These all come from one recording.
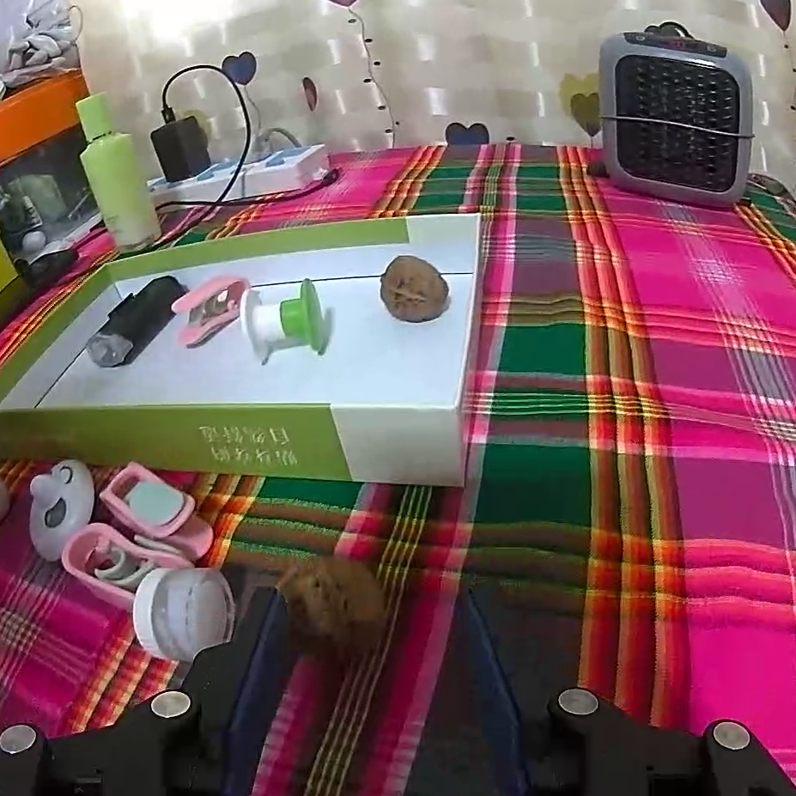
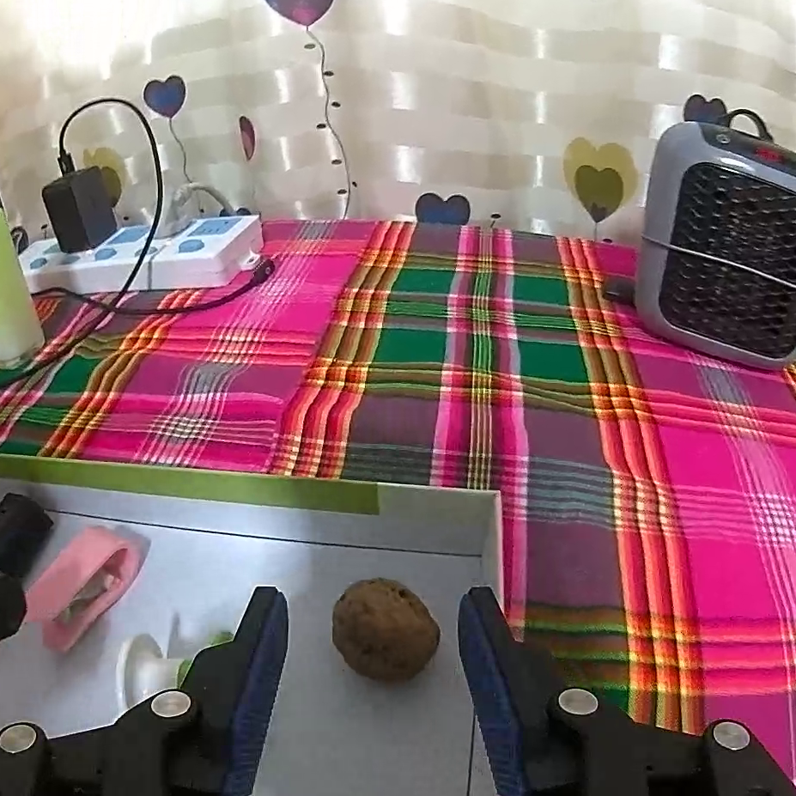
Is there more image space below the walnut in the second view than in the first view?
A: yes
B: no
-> B
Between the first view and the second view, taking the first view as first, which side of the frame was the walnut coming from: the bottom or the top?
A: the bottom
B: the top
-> B
